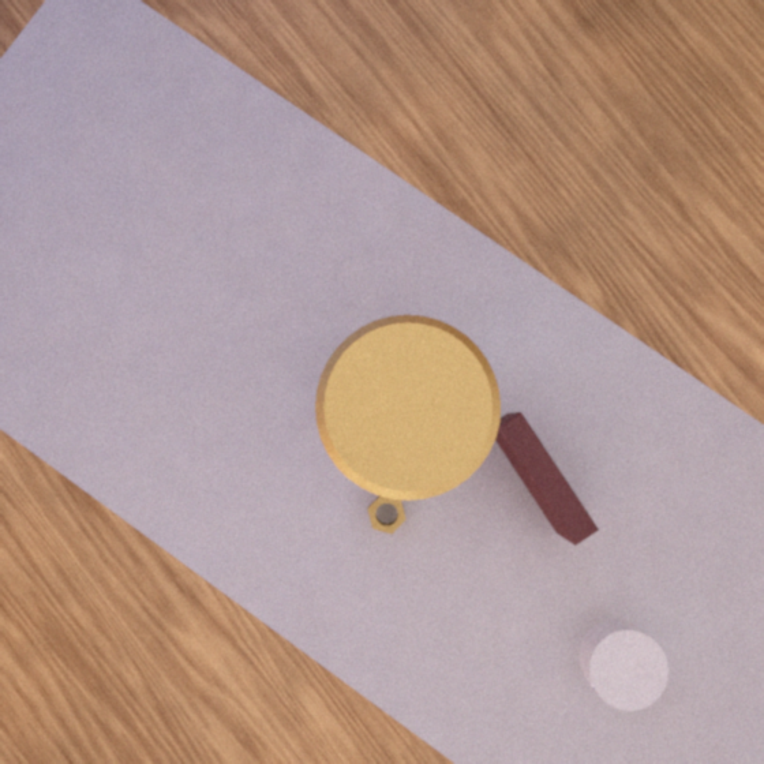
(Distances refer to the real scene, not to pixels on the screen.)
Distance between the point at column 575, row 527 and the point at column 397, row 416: 12.9 centimetres
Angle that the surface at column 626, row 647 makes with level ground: 0 degrees
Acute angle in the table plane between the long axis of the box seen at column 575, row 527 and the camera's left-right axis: 57 degrees
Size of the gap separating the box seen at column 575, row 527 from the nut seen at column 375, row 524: 6.3 centimetres
